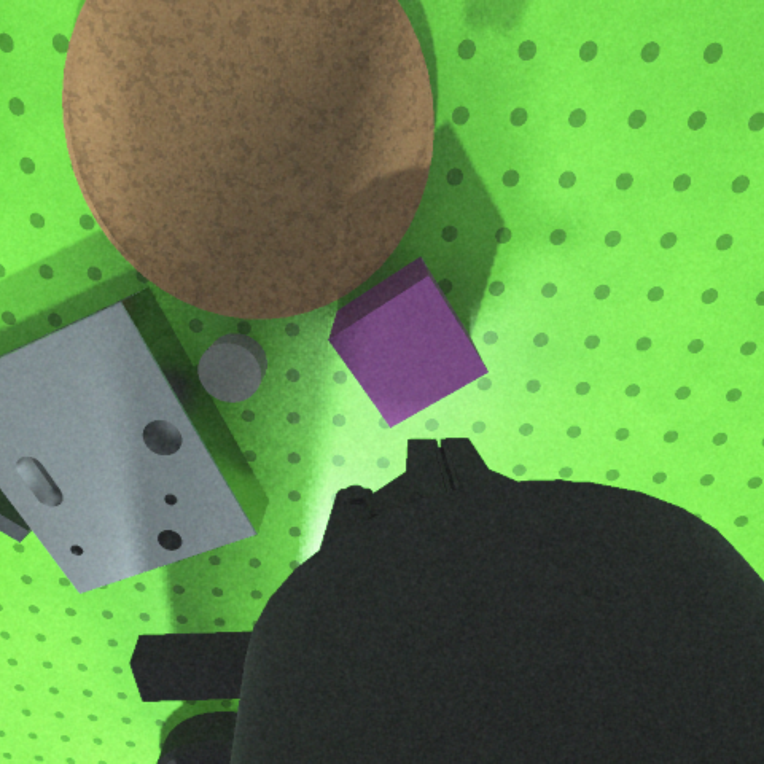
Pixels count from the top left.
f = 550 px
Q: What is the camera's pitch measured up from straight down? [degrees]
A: 22
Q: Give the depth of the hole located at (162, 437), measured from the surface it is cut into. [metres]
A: 0.01
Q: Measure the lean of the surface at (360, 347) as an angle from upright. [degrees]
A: 90
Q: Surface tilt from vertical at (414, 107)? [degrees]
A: 64
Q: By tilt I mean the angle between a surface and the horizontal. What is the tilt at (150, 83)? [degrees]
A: 0
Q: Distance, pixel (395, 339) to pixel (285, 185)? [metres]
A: 0.07
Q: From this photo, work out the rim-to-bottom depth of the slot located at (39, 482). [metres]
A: 0.01
